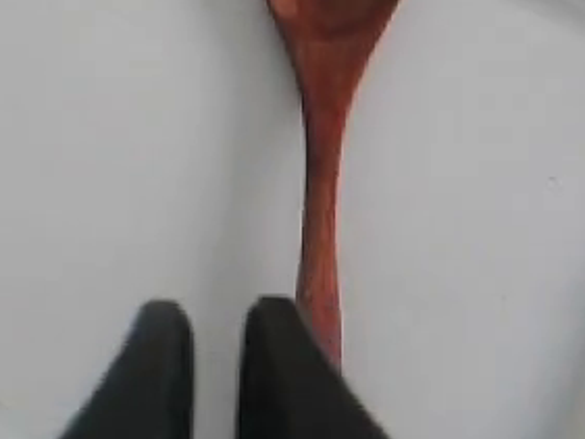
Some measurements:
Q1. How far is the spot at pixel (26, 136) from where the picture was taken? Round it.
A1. 27 centimetres

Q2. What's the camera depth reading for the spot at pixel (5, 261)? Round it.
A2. 26 centimetres

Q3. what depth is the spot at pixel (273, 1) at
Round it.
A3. 26 centimetres

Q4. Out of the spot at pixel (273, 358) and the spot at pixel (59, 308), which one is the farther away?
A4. the spot at pixel (59, 308)

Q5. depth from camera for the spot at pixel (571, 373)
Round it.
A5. 26 centimetres

